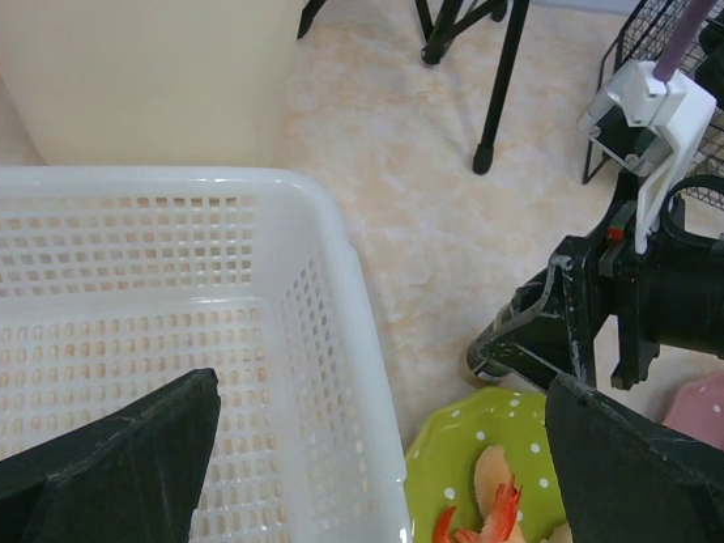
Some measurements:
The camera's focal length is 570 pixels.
<question>camera to the green plate at pixel <495, 418> distance pls
Answer in m.</question>
<answer>0.422</answer>
<question>Which way is the green plate at pixel <495, 418> from the fingertips, left or right, and how far (m)? Use signs: + is right.</question>
<answer>0.089</answer>
<question>Left/right offset of the white basket at pixel <30, 288> with respect to the end effector (m)? Count right as positive.</question>
<answer>-0.225</answer>
